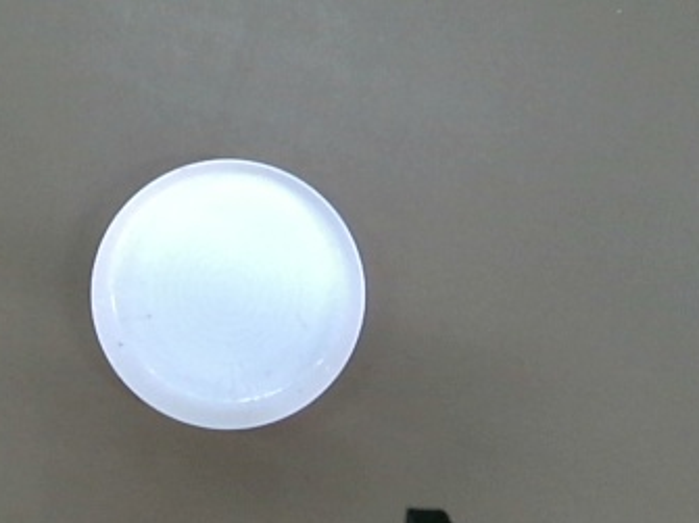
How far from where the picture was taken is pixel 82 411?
0.56 m

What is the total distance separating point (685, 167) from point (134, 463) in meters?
0.44

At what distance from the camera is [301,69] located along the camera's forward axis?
1.790 ft

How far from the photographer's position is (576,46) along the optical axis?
0.57 meters

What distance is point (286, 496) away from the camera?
0.58 meters

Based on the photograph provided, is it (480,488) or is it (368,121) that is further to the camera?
(480,488)

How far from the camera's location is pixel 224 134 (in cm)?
54.5

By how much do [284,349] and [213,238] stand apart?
92mm

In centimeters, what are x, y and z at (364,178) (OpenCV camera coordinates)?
(0.8, -5.7, 56.1)

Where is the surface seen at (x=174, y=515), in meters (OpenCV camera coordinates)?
(-0.127, 0.184, 0.577)

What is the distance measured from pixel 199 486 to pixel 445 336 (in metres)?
0.20

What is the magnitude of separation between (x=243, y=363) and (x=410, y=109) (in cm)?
21.0

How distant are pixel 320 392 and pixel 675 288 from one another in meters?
0.26

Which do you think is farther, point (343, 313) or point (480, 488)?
point (480, 488)

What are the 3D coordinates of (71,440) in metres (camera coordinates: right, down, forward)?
(-0.199, 0.129, 0.560)

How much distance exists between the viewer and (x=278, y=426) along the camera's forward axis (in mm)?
577

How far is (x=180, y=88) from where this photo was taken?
53.7 cm

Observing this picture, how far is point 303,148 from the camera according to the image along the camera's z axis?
0.55 meters

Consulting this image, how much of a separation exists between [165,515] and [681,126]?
451mm

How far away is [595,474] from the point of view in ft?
2.00
